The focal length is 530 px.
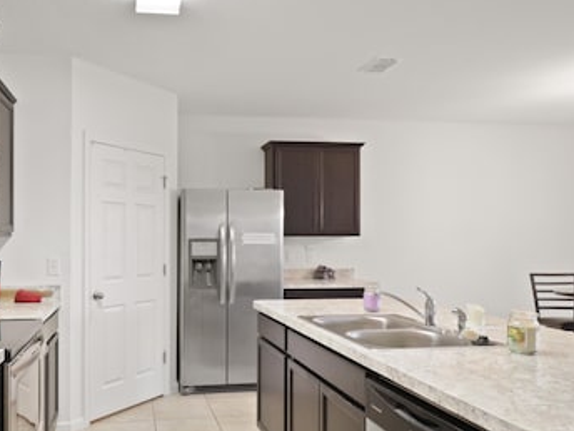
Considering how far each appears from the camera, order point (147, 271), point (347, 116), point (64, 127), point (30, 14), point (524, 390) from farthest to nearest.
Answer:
point (347, 116)
point (147, 271)
point (64, 127)
point (30, 14)
point (524, 390)

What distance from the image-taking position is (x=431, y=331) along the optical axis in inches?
93.6

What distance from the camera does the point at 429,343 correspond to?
2.35 meters

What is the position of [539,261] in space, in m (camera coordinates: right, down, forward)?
(2.72, 0.54, 6.46)

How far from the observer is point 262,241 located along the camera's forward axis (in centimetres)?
465

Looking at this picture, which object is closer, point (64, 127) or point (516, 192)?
point (64, 127)

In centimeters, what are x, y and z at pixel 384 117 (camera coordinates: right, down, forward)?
(96, -99, 594)

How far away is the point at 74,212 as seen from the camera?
11.3ft

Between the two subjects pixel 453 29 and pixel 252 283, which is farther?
pixel 252 283

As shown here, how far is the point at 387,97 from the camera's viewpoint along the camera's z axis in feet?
16.9

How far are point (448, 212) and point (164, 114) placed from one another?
334 centimetres

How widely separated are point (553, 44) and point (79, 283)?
3.52 meters

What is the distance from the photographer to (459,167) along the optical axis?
20.6ft

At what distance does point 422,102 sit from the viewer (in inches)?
212

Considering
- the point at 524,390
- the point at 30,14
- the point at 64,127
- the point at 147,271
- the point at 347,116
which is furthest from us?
the point at 347,116

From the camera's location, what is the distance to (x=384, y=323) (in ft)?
8.78

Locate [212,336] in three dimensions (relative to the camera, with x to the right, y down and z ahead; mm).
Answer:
(-639, 1037, 4456)

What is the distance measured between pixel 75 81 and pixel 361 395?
285 centimetres

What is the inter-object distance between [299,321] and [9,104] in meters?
2.29

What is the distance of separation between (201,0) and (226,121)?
2524 mm

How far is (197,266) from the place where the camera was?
4.48 m

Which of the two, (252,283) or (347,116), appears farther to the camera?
(347,116)

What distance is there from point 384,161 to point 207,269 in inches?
97.4
